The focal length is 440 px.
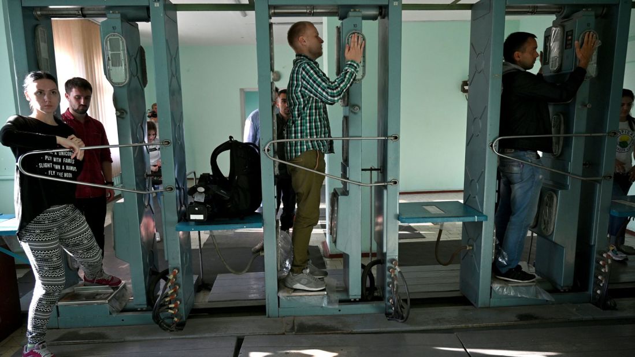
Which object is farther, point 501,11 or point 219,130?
point 219,130

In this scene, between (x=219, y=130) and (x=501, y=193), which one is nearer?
(x=501, y=193)

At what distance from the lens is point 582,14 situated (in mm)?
3100

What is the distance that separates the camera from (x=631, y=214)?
3.19 meters

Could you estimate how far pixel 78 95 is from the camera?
10.7ft

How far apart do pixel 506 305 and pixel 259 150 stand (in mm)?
2204

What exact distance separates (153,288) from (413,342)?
1.85 meters

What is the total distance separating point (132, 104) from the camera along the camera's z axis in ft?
9.90

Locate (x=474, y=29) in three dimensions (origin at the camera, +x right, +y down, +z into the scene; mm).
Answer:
(1179, -1120, 3279)

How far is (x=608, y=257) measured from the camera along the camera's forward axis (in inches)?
127

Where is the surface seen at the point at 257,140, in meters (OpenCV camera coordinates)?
(-0.59, -0.38, 4.30)

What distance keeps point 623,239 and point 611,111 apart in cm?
204

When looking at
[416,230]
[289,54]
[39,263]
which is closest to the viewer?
[39,263]

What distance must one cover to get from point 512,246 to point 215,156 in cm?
231

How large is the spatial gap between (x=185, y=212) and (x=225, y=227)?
50 centimetres

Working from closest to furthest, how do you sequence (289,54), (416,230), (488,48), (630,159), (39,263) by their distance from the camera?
(39,263) < (488,48) < (630,159) < (416,230) < (289,54)

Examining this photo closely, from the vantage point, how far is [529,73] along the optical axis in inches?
120

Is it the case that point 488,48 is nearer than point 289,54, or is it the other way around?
point 488,48

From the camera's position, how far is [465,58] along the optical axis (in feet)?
27.4

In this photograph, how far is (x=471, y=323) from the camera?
3.09 m

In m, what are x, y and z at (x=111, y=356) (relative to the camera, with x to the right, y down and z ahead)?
(-1.28, 1.11, 2.73)

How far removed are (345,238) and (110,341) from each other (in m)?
1.73

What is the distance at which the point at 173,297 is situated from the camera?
2.99 metres
